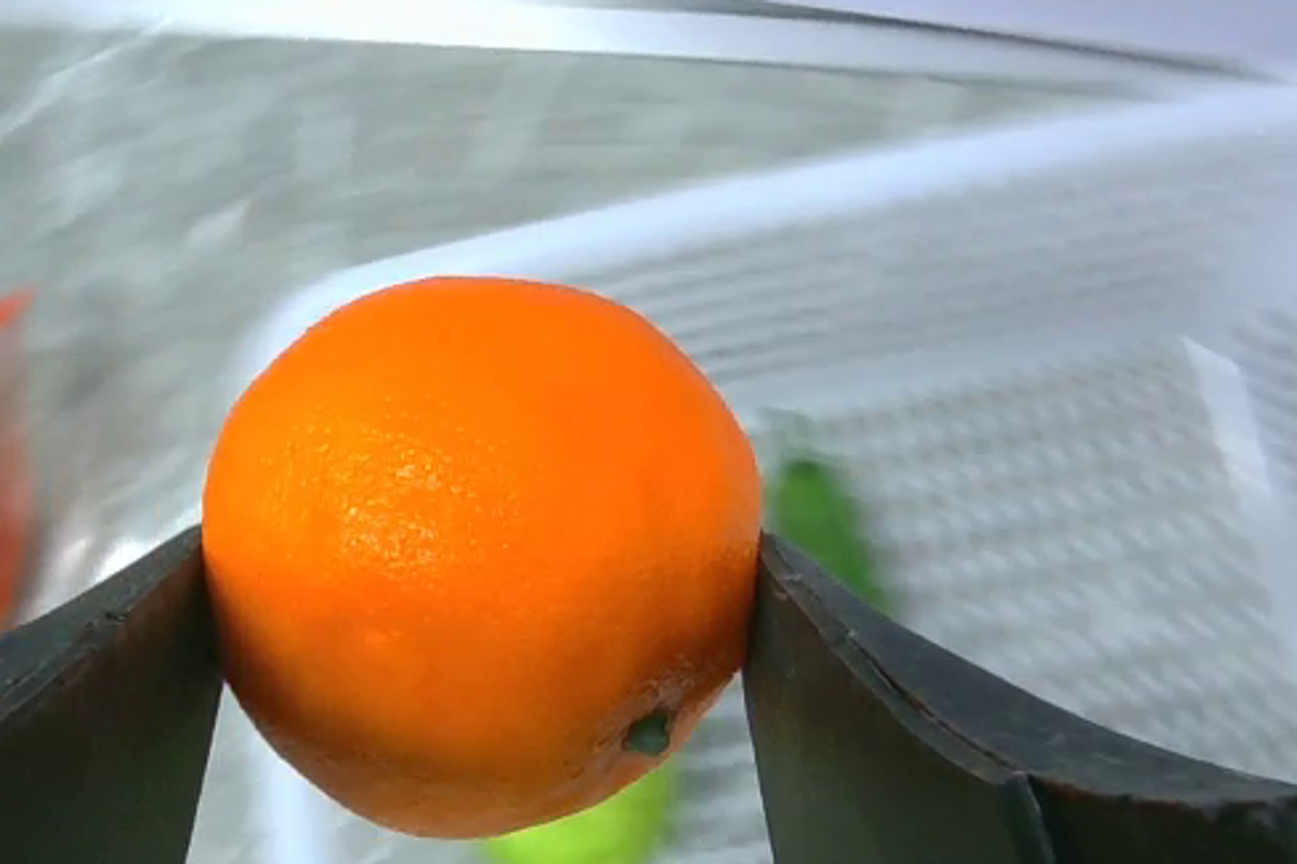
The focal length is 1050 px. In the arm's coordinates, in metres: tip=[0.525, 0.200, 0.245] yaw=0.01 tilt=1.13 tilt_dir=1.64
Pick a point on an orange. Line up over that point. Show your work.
Orange: pixel (474, 461)
Spot straight below the gripper: (483, 557)
Offset right in the picture ≈ 0.006 m
Offset up in the picture ≈ 0.007 m
Picture right, in the arm's axes = (cos(yaw), sin(yaw)) = (cos(0.01), sin(0.01)) = (1.000, 0.010)
Picture up, in the arm's axes = (-sin(yaw), cos(yaw)) = (-0.010, 1.000)
Move = offset right * picture right + offset up * picture up = 0.006 * (1.000, 0.010) + 0.007 * (-0.010, 1.000) = (0.006, 0.007) m
New position = tip + move = (0.525, 0.200) + (0.006, 0.007) = (0.531, 0.207) m
Length of the move = sqrt(0.006^2 + 0.007^2) = 0.009 m
Lined up before moving (within 0.02 m)? 0.009 < 0.02, so yes
